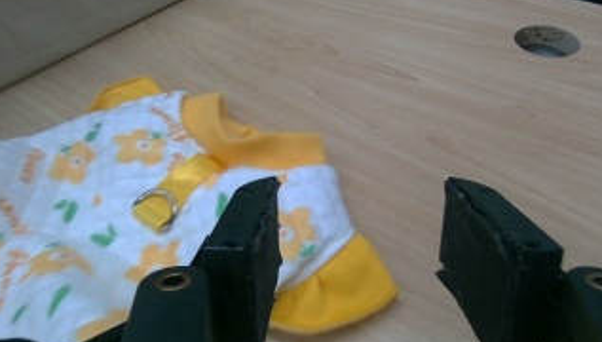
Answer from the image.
what is distance of the spot at pixel (78,194) to the camera
Use centimetres.
~23.3 cm.

what is distance of the spot at pixel (0,86) to the camera
Use centimetres.
~33.8 cm.

what is distance of the spot at pixel (263,40) to the camera
Use centimetres.
~36.0 cm.

what is distance of the spot at pixel (14,151) to the camera
Use centimetres.
~25.2 cm.

what is distance of the spot at pixel (69,118) to the camera
Use centimetres.
~30.7 cm.

what is distance of the spot at pixel (48,158) to the camera
Use centimetres.
~25.3 cm.

How far is the spot at pixel (291,101) from me, looking through this camera? Use centimetres.
~29.5 cm.

